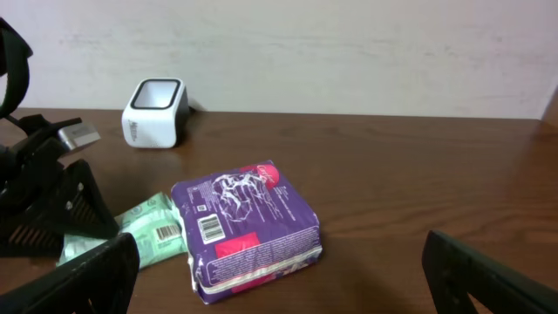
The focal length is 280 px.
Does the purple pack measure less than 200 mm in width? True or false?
True

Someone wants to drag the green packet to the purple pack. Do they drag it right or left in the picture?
right

